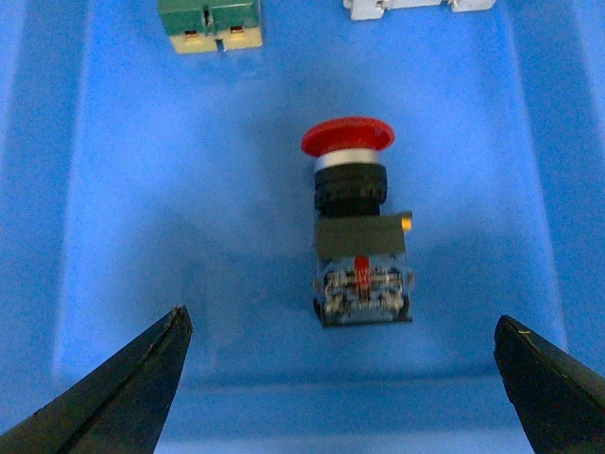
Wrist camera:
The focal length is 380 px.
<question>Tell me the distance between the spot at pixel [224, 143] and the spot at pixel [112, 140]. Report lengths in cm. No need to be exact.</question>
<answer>About 5 cm, straight-line.</answer>
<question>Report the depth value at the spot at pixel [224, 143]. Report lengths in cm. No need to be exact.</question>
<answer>Roughly 18 cm from the viewpoint.</answer>
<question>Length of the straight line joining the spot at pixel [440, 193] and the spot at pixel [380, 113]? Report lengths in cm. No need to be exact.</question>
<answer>approx 5 cm</answer>
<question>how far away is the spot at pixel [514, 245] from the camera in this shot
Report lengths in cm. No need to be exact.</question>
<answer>It's about 16 cm away.</answer>
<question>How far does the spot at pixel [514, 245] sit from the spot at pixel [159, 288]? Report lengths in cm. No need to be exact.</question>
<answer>Best guess: 15 cm.</answer>
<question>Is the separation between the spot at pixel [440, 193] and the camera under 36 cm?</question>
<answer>yes</answer>
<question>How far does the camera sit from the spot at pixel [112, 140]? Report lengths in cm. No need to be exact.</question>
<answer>I'd estimate 18 cm.</answer>
